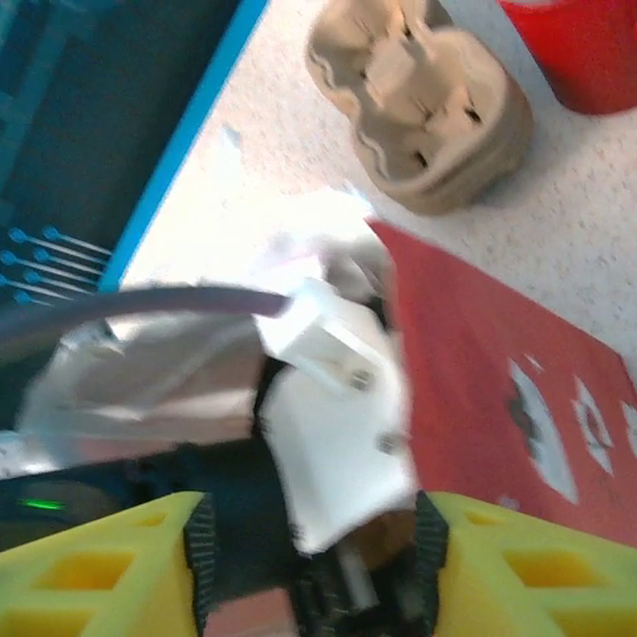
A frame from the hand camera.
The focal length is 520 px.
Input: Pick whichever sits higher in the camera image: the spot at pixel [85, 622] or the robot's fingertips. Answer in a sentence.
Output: The robot's fingertips are higher in the camera image.
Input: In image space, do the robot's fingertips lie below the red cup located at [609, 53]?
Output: Yes.
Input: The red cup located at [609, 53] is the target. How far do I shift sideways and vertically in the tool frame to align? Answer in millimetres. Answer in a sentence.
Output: The in-plane displacement from the gripper axis to the red cup located at [609, 53] amounts to 170 millimetres to the right and 81 millimetres up.
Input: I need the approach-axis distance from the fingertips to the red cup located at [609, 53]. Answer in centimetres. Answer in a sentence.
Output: The fingertips would draw level with the red cup located at [609, 53] after a forward move of 26.3 centimetres.
